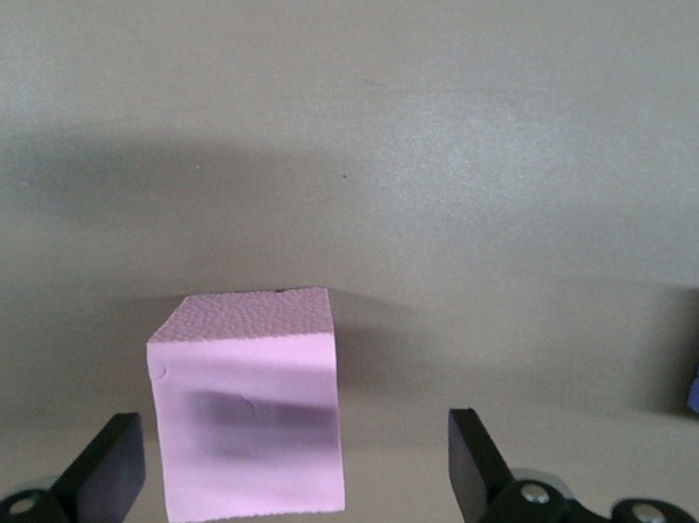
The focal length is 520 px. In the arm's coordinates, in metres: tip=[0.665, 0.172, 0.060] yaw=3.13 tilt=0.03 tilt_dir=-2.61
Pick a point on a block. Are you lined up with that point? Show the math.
Block: pixel (240, 364)
Going straight down, the gripper lands at: (297, 417)
Error right in the image ≈ -0.016 m
Error up in the image ≈ 0.020 m
Image right, in the arm's axes = (cos(yaw), sin(yaw)) = (cos(3.13), sin(3.13)) = (-1.000, 0.012)
Image up, in the arm's axes = (-sin(yaw), cos(yaw)) = (-0.012, -1.000)
Move = error right × image right + error up × image up = -0.016 × (-1.000, 0.012) + 0.020 × (-0.012, -1.000) = (0.016, -0.020) m
Goal = tip + move = (0.665, 0.172) + (0.016, -0.020) = (0.681, 0.152) m
Length of the move = √(0.016² + (-0.020)²) = 0.026 m
Lined up (within 0.02 m)? 0.026 ≥ 0.02, so no
